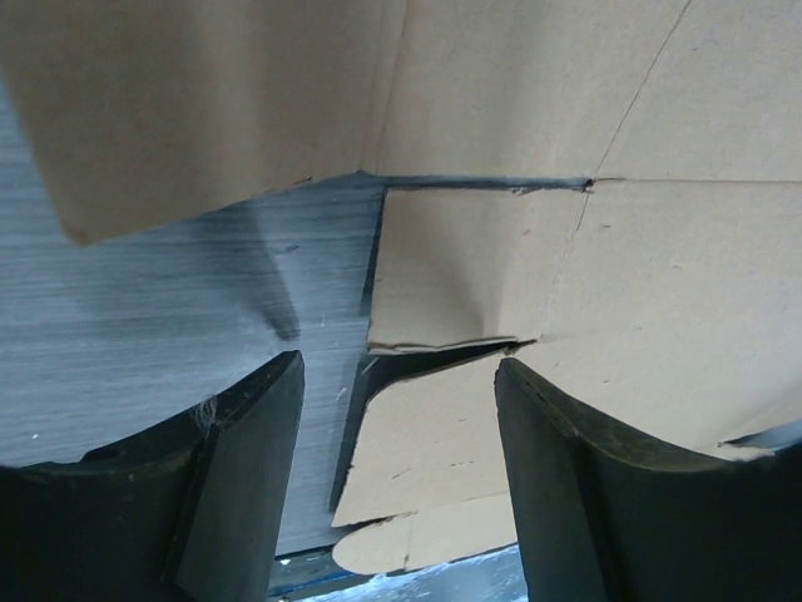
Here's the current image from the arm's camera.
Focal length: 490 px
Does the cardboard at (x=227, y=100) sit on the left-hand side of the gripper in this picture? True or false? True.
